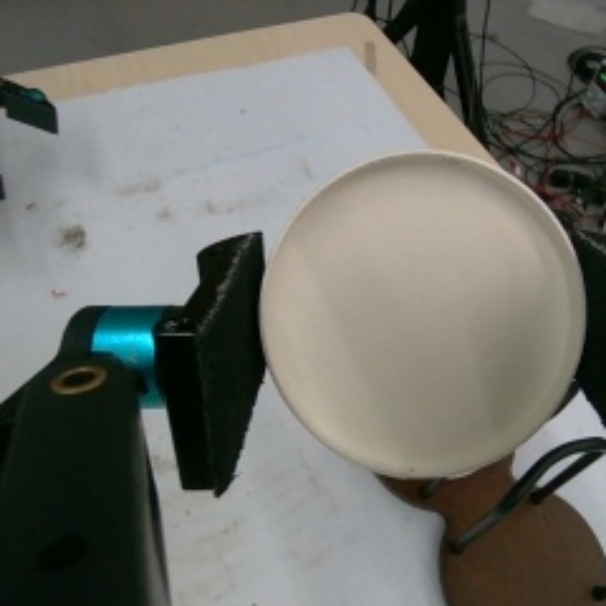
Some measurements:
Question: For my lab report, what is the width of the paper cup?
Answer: 5.6 centimeters

